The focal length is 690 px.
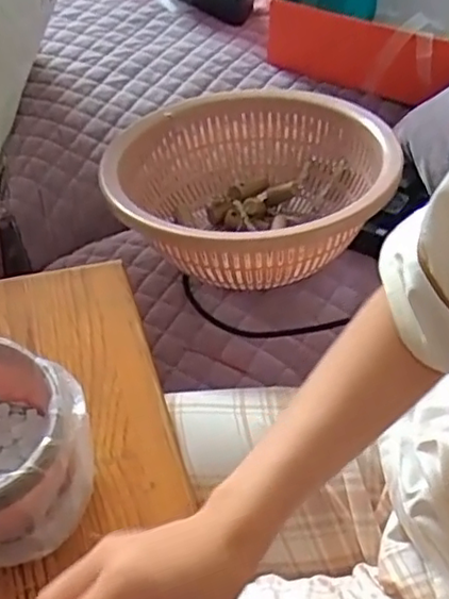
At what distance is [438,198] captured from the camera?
363 millimetres

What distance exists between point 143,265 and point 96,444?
0.908 feet

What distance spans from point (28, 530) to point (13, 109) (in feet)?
1.964

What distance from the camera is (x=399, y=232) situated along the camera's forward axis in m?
0.433

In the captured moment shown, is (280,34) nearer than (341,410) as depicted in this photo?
No

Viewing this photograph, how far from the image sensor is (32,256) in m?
0.812

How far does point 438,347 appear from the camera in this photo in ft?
1.352

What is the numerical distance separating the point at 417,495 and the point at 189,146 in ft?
1.732

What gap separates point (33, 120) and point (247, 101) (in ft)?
0.912

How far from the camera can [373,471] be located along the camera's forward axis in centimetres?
49.9

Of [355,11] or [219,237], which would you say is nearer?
[219,237]

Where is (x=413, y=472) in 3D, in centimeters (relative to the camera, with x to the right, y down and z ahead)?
(13.1, 12.0, 46.9)

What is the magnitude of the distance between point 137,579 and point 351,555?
21.8 cm

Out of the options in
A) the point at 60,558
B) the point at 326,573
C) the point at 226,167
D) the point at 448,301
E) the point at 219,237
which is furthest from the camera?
the point at 226,167

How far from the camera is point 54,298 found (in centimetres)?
57.4

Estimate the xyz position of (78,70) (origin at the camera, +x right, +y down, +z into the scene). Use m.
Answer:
(-0.190, -0.296, 0.909)

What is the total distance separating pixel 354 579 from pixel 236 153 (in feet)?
1.638

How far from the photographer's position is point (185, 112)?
0.744m

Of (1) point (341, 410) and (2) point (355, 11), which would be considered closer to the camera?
(1) point (341, 410)

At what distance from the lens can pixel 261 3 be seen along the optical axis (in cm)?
100.4

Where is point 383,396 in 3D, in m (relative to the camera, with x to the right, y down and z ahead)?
(0.095, 0.058, 0.407)

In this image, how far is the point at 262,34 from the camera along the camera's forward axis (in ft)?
3.213

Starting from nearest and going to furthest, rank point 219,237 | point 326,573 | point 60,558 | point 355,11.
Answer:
point 60,558 < point 326,573 < point 219,237 < point 355,11
